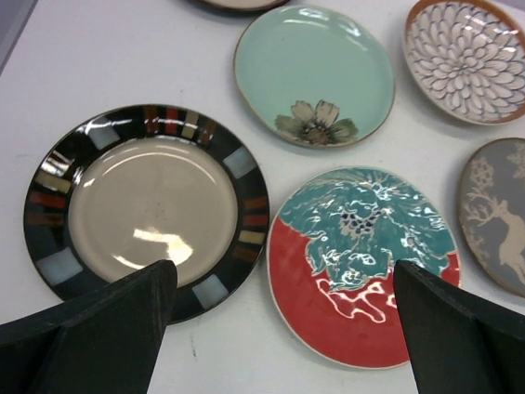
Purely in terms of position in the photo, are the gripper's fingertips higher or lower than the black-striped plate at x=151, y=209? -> Lower.
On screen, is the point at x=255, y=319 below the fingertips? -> Yes.
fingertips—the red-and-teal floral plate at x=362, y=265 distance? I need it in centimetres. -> 25.0 cm.
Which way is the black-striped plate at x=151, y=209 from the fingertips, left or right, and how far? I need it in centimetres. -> Left 14.1 cm.
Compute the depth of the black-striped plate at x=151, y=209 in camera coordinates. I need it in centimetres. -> 36.4 cm.
